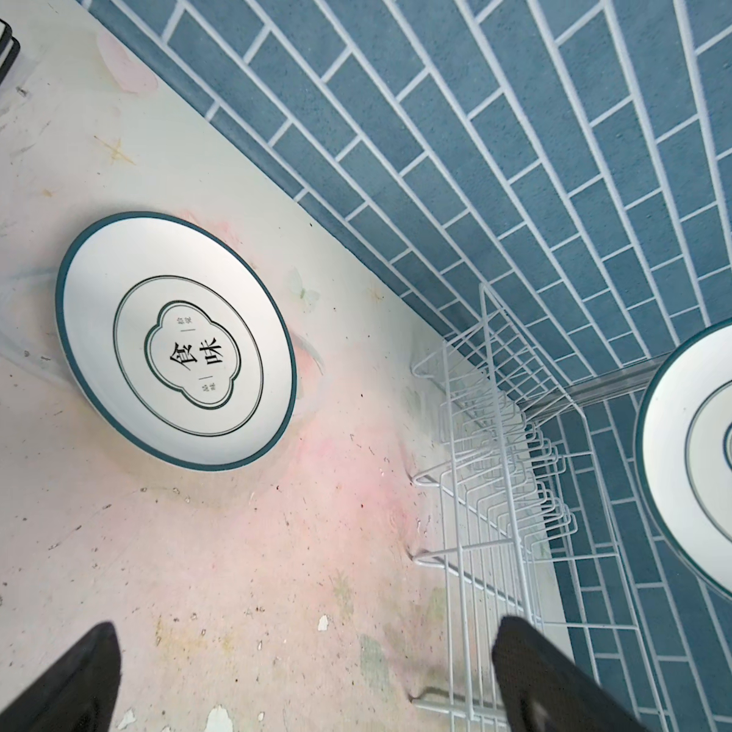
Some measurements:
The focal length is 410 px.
The horizontal offset in the image from the tool tip to the round plate at x=173, y=333 is 9 cm left.
Along where the gripper points, the separation between its tips and the round plate at x=173, y=333 is 23 cm.
